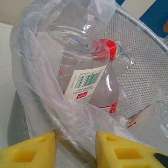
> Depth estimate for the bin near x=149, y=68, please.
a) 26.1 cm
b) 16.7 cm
a) 26.1 cm
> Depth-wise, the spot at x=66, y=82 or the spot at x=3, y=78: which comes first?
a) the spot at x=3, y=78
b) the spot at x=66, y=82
b) the spot at x=66, y=82
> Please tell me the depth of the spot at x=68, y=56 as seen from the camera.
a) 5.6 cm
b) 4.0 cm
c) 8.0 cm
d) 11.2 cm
d) 11.2 cm
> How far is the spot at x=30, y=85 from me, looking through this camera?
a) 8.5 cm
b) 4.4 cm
a) 8.5 cm
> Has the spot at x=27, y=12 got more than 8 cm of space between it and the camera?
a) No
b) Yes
b) Yes
